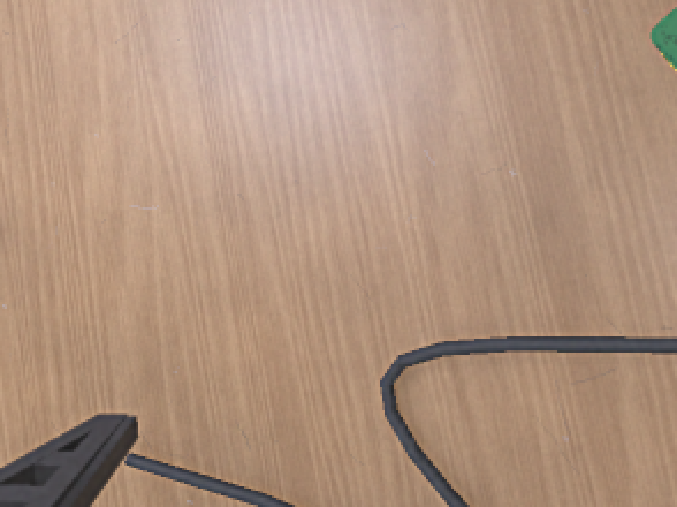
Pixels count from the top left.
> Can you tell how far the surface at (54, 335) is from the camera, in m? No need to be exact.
0.30 m.
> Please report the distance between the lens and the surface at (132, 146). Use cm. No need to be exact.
28 cm.
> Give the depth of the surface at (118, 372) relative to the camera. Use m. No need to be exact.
0.29 m.
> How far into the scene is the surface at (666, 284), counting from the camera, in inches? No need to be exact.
8 in.
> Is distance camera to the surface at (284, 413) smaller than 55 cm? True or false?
True.
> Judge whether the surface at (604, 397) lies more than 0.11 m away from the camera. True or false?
True.
